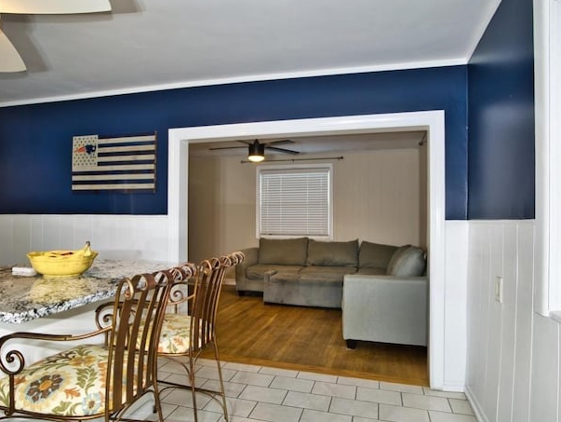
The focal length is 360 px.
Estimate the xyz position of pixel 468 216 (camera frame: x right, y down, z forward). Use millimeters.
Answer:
(1249, 37, 2338)

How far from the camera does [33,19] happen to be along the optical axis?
2.01 m

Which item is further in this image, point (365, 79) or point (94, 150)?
point (94, 150)

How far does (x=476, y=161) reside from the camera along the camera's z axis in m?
2.17

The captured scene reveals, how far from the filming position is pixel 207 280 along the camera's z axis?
1.70 m

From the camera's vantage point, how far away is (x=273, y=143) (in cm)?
449

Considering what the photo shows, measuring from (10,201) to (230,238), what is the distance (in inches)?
133

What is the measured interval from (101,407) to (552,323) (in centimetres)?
153

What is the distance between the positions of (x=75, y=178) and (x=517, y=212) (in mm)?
3443

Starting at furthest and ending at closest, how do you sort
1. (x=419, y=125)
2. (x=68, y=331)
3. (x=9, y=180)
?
(x=9, y=180), (x=419, y=125), (x=68, y=331)

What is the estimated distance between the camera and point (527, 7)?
142 centimetres

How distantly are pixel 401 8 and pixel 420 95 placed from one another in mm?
752

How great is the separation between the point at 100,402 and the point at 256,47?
2.11 m

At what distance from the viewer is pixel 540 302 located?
4.16 feet

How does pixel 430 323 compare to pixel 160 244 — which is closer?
pixel 430 323

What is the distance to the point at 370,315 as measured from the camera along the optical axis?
3195 mm

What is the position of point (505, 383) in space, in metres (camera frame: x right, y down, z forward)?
(1.04, 0.80, 1.62)

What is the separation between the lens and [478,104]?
215cm

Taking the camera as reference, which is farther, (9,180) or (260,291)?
(260,291)

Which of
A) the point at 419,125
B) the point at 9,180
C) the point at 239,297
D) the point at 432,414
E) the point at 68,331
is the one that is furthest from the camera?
the point at 239,297

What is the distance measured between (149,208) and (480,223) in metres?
2.52

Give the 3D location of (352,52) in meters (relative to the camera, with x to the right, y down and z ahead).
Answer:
(0.48, -1.06, 2.39)

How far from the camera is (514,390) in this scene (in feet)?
4.95
